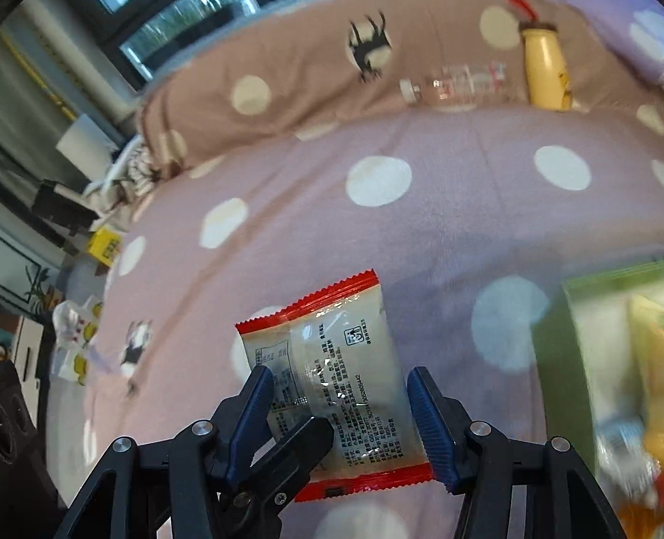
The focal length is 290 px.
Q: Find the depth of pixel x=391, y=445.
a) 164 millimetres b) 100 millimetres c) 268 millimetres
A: b) 100 millimetres
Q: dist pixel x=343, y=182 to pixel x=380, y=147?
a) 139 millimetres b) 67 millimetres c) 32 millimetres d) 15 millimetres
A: b) 67 millimetres
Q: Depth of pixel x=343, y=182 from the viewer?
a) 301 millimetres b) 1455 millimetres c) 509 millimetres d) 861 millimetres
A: a) 301 millimetres
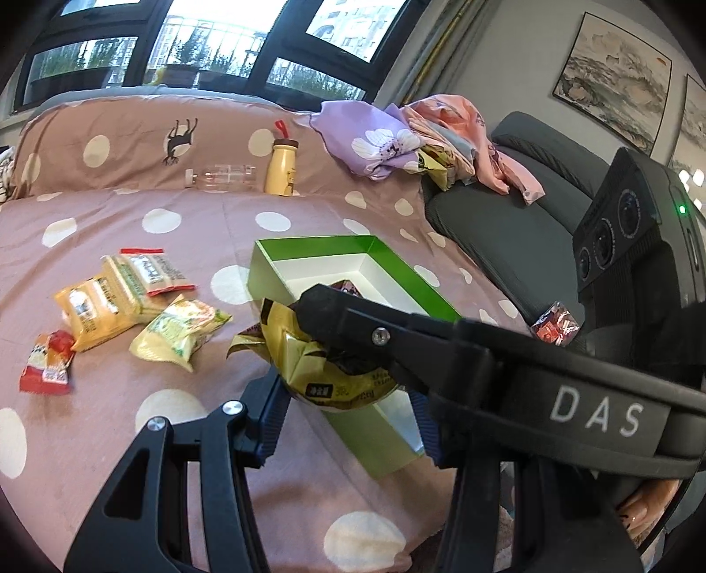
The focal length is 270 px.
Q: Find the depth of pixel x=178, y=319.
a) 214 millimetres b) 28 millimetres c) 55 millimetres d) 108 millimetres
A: a) 214 millimetres
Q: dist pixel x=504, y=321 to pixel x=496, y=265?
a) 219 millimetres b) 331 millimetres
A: a) 219 millimetres
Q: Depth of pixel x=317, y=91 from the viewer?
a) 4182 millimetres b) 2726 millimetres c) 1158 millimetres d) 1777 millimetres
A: c) 1158 millimetres
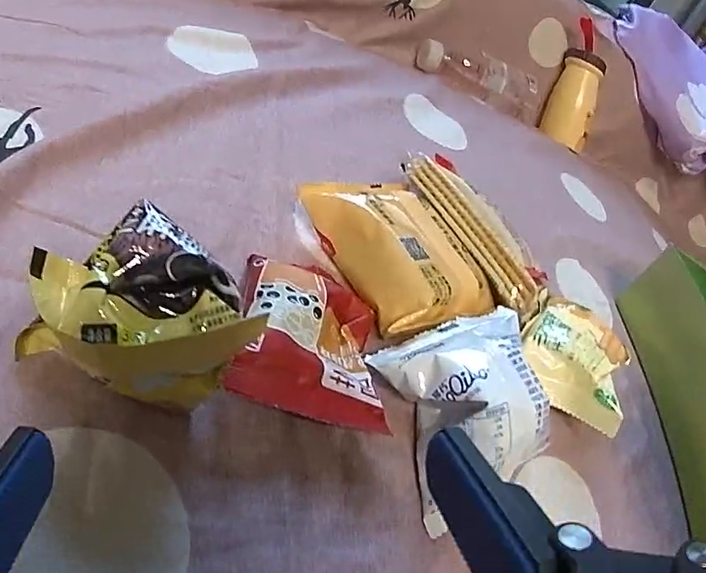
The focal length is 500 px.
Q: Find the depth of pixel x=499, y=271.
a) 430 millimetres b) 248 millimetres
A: b) 248 millimetres
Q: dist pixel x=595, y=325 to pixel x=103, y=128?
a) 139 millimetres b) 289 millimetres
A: b) 289 millimetres
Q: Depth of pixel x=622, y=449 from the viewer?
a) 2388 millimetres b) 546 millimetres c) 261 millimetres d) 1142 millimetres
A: c) 261 millimetres
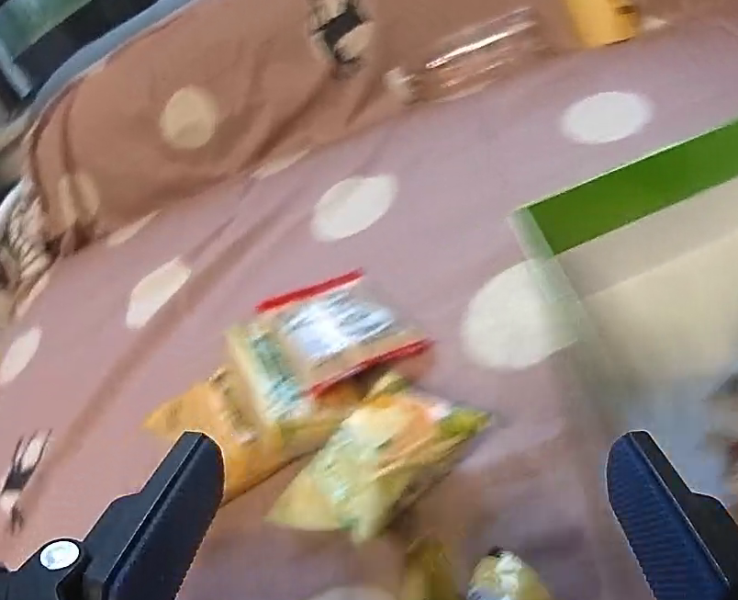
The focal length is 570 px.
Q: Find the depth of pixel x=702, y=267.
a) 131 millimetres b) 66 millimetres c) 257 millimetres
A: c) 257 millimetres
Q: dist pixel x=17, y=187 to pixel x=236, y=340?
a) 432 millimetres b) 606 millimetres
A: b) 606 millimetres
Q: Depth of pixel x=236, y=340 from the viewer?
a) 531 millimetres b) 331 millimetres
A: b) 331 millimetres
